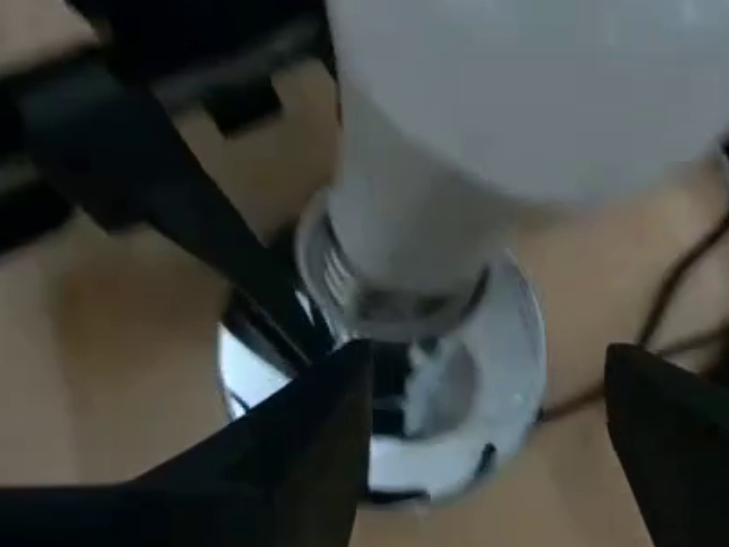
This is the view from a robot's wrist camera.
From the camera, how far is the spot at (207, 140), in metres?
0.223
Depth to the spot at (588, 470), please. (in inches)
6.9
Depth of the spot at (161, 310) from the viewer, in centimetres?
19.6
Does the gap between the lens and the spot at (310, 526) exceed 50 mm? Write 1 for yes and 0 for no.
1
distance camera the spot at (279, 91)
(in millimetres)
233
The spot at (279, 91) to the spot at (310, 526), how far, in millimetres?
191
